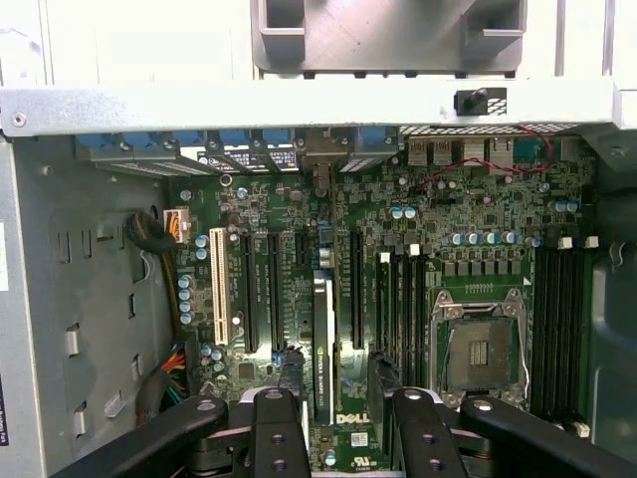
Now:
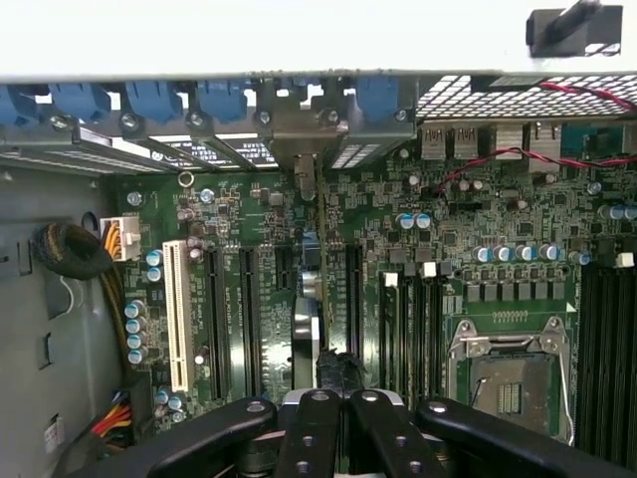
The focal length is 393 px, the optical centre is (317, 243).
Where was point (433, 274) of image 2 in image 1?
[417, 253]
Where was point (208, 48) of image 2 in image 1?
[280, 111]
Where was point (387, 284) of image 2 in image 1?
[382, 261]
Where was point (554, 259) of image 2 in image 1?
[513, 243]
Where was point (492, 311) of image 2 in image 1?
[464, 283]
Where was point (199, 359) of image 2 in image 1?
[236, 320]
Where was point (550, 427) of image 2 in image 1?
[511, 376]
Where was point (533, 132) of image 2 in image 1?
[492, 145]
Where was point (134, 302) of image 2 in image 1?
[185, 276]
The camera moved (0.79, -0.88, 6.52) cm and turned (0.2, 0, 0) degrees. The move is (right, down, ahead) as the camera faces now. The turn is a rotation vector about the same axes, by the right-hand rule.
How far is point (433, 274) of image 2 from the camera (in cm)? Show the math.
Same point in image 1: (417, 253)
Lens distortion: small
Corrected for the turn = (417, 253) rotated by (-0.2, 0, 0) degrees = (417, 254)
Disparity in y = 254 - 274 = -20 px
Pixels from centre = 254 - 243 = 11 px
Depth = (focal length * move down - pixels from centre * move ahead) / disparity = (393 * (-0.88) - 11 * 6.52) / (-20) = (-345.84 - 71.72) / (-20) = -417.56 / (-20) = 20.9 cm
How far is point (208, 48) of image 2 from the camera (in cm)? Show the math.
Same point in image 1: (280, 111)
Lens distortion: small
Corrected for the turn = (280, 111) rotated by (-0.2, 0, 0) degrees = (280, 113)
Disparity in x = 280 - 208 = 72 px
Pixels from centre = 280 - 317 = -37 px
Depth = (focal length * move right - pixels from centre * move ahead) / disparity = (393 * 0.79 - (-37) * 6.52) / 72 = (310.47 - (-241.24)) / 72 = 551.71 / 72 = 7.7 cm
